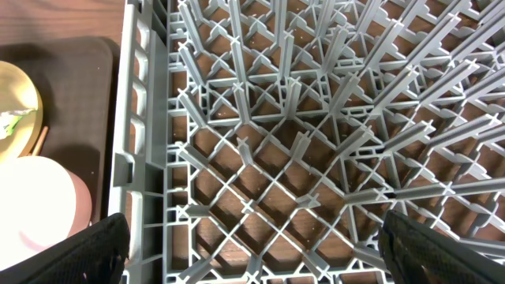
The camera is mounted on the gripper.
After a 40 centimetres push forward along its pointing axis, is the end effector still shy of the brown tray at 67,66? no
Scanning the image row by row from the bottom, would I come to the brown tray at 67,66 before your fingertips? no
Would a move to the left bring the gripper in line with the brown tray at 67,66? yes
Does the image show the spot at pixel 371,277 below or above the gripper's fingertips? below
